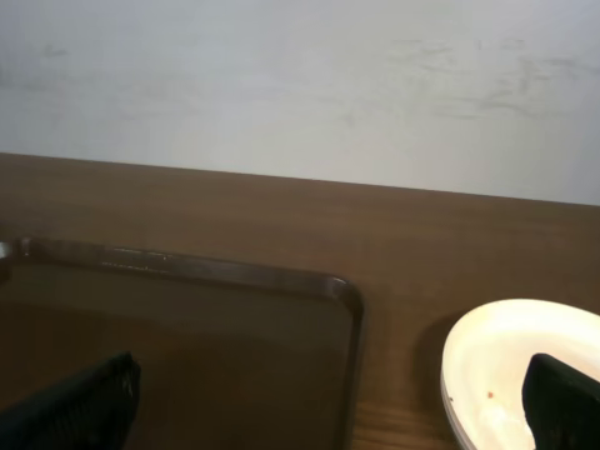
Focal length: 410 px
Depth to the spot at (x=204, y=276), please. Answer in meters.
I'd say 0.418 meters.
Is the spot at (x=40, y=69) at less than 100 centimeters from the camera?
yes
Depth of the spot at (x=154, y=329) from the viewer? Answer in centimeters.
The depth is 35.4 centimeters.
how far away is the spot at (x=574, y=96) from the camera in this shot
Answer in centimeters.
The camera is 50.4 centimeters from the spot at (x=574, y=96).
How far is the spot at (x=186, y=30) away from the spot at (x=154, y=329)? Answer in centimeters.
I'd say 43.0 centimeters.
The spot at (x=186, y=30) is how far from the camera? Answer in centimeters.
It's about 58.2 centimeters away.
